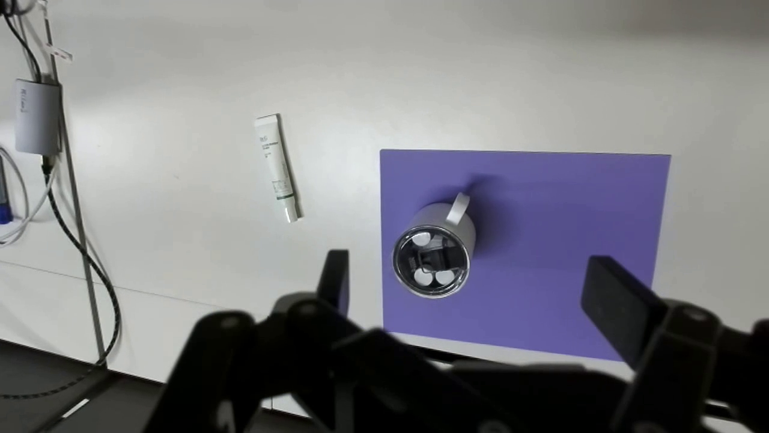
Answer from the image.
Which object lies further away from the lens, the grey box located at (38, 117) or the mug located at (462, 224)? the grey box
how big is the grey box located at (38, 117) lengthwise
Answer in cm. about 10.5 cm
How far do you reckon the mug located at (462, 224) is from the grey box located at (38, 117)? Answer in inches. about 25.1 in
